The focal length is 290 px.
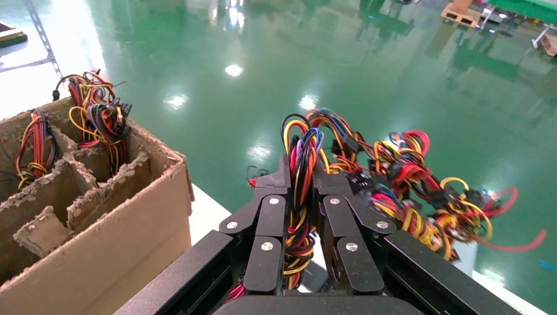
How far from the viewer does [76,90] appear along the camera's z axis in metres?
0.509

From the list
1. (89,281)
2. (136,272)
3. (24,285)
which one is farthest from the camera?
(136,272)

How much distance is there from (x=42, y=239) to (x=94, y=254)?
0.258 ft

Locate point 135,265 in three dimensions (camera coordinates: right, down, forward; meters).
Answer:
(-0.235, 0.170, 0.462)

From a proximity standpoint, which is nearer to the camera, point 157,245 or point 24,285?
point 24,285

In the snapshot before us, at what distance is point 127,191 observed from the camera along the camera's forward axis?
18.37 inches

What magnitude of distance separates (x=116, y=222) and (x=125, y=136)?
0.169 m

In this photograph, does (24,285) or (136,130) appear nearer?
(24,285)

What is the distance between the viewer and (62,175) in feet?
1.460

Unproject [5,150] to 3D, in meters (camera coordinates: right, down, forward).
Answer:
(-0.430, -0.016, 0.444)

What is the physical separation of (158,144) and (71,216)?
155 millimetres

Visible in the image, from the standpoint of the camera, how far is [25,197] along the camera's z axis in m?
0.418

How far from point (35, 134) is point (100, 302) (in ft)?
0.909

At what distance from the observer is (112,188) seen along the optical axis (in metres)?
0.436

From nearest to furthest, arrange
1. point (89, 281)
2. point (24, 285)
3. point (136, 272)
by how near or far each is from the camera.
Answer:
1. point (24, 285)
2. point (89, 281)
3. point (136, 272)

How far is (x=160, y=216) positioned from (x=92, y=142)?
17.3 cm

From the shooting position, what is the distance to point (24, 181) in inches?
17.41

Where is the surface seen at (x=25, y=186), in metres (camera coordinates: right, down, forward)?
(-0.402, 0.040, 0.448)

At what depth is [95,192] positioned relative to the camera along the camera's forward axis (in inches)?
16.43

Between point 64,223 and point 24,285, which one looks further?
point 64,223

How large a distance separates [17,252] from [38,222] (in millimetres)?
118

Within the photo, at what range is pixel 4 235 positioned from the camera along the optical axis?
1.355 feet

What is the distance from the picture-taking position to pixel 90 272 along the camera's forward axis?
0.382 m
